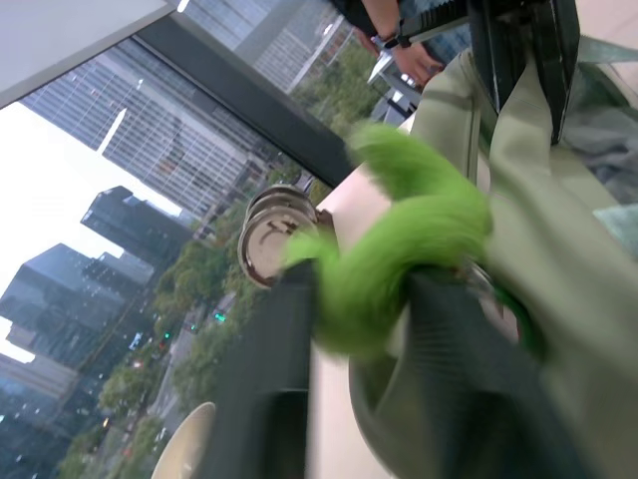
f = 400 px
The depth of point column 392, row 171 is 107 millimeters.
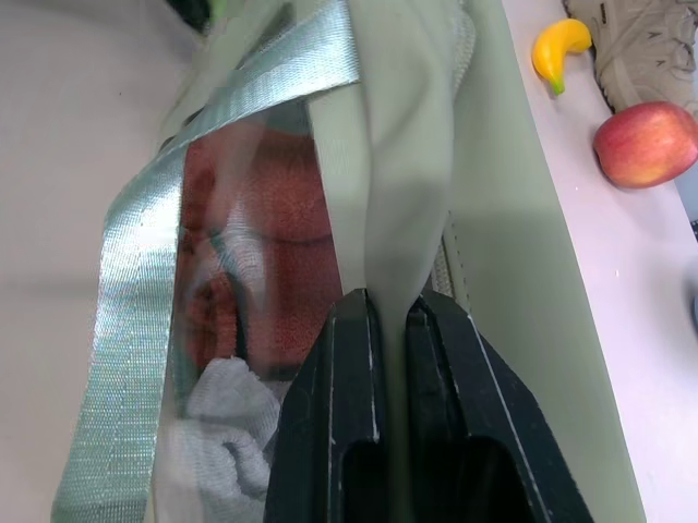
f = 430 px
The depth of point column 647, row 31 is 457 millimeters.
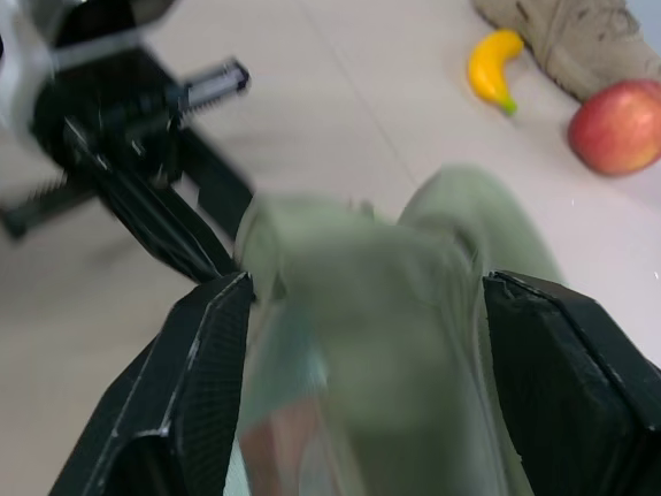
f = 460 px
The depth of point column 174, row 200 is 163 millimeters.
